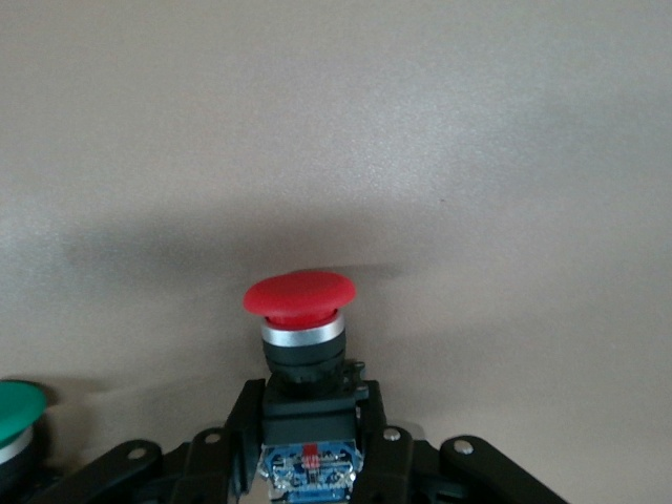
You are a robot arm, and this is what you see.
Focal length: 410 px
Operator: does the camera sit more than 10 cm from the red button seen at [299, 297]
Write 1 for yes and 0 for no.
Robot: 1
Operator: How far apart, point to point, are the red button seen at [299, 297] and the spot at pixel [614, 53]?
Robot: roughly 14.4 cm
Operator: From the camera's viewpoint, is the spot at pixel [398, 436] closer in than the spot at pixel [165, 236]? Write 1 for yes and 0 for no.
Robot: 1
Operator: Estimate the real-world distance between the spot at pixel [396, 68] and the spot at pixel [23, 302].
Robot: roughly 17.1 cm
Operator: More than 10 cm between the camera and the spot at pixel [396, 68]? Write 1 for yes and 0 for no.
Robot: 1
Operator: What's the z-distance of the spot at pixel [23, 302] from the camera?
Robot: roughly 16.0 cm
